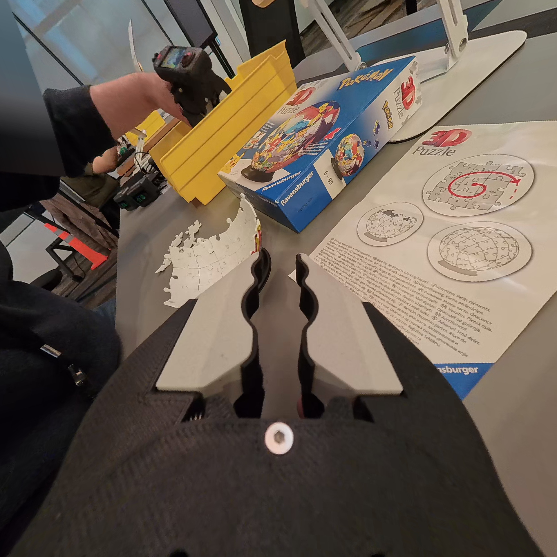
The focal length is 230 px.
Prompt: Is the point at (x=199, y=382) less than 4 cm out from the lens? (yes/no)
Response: no

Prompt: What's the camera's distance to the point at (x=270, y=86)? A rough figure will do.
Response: 40 cm

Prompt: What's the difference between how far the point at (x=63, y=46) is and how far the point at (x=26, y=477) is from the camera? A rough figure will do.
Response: 295 cm

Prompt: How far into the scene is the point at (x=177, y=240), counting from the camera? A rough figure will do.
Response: 41 cm

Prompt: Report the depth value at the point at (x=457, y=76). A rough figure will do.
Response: 26 cm

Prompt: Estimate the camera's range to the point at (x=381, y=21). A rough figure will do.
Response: 263 cm

